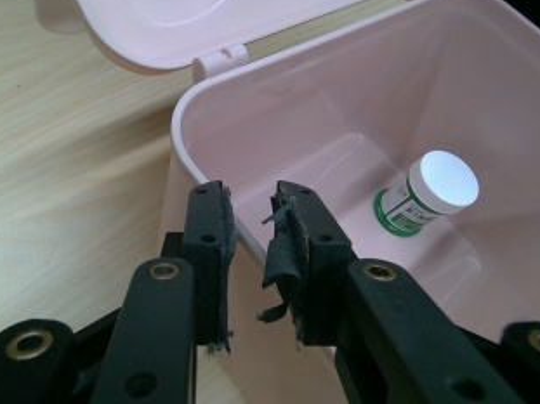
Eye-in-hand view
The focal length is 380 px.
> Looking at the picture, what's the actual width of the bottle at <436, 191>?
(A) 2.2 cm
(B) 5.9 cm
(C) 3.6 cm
(C)
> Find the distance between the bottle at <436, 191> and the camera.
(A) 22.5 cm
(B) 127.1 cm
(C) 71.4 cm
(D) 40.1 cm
(A)
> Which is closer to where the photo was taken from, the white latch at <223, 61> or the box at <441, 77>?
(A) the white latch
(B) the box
(A)
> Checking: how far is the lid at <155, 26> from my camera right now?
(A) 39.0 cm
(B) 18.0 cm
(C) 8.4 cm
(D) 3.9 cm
(B)
